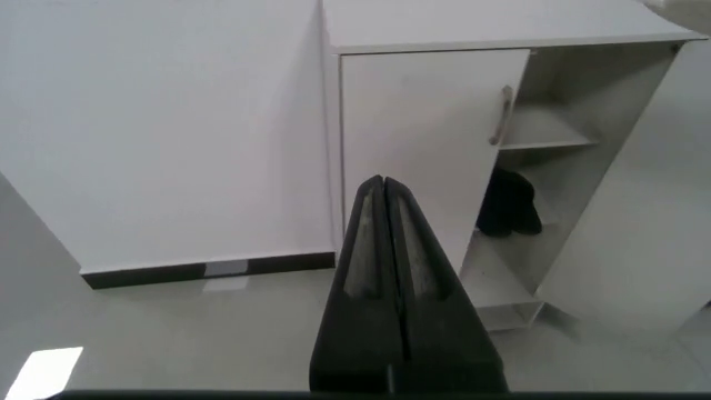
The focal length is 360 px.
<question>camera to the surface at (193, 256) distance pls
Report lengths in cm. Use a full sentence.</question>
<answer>From where the picture was taken, the surface at (193, 256) is about 105.1cm away.</answer>
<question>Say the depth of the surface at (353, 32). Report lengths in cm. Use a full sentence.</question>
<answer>The camera is separated from the surface at (353, 32) by 47.5cm.</answer>
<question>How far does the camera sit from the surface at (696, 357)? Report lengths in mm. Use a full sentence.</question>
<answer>From the lens, the surface at (696, 357) is about 1017mm away.</answer>
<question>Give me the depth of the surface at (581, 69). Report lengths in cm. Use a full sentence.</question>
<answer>The range from the camera to the surface at (581, 69) is 75.0cm.</answer>
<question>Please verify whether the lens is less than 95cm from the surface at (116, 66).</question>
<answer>yep</answer>
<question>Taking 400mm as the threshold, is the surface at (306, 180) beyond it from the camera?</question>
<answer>yep</answer>
